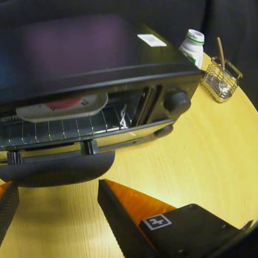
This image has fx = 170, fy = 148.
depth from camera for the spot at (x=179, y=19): 638 millimetres
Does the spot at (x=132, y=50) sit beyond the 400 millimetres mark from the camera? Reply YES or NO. NO
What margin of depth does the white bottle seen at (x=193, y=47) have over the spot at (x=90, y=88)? 173 millimetres
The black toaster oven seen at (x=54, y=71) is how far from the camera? 148 millimetres
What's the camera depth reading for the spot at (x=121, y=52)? 181 millimetres
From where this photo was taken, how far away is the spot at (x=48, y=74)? 145 millimetres
